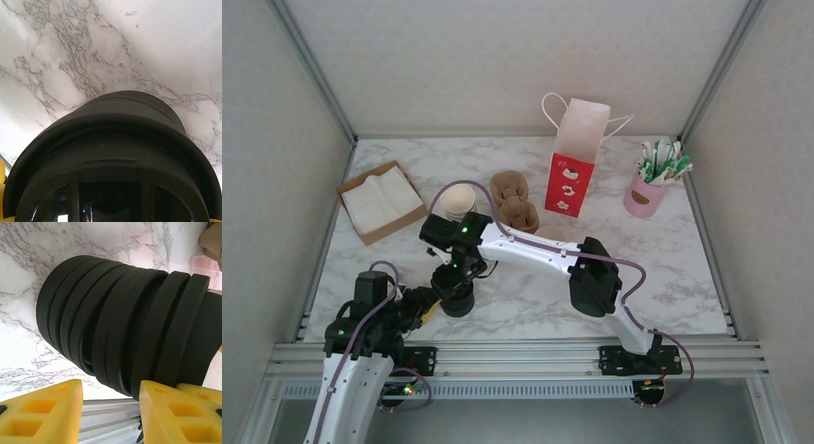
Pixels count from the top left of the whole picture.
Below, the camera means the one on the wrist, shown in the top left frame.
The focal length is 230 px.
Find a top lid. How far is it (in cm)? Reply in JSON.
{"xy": [113, 221], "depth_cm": 7.8}
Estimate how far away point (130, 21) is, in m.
0.158
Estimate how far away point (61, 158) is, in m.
0.078
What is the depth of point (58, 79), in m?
0.183
